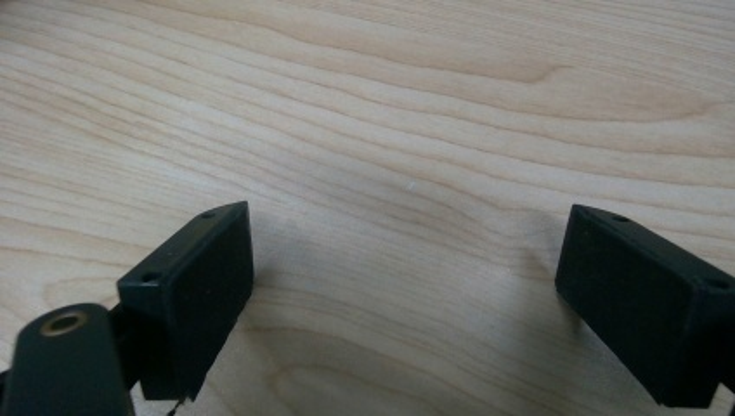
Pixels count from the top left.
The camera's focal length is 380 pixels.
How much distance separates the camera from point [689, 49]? Roughly 143 millimeters
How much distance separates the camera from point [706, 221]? Roughly 110 millimeters
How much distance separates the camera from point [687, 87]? Roughly 134 millimeters
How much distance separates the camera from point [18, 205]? Roughly 115 millimeters
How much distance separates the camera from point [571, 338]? Roughly 95 millimeters
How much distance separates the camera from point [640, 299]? Roughly 67 millimeters
